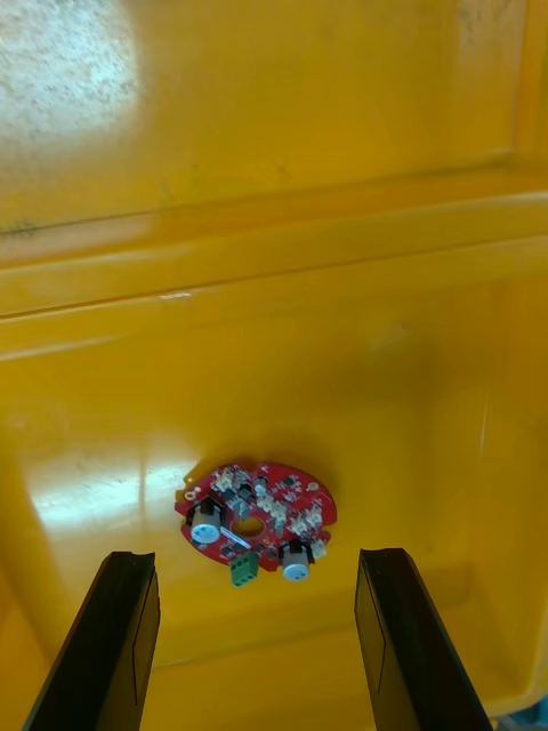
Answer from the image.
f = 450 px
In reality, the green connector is 0.019 m wide.
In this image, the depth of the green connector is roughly 0.271 m.
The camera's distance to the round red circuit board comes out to 0.253 m.
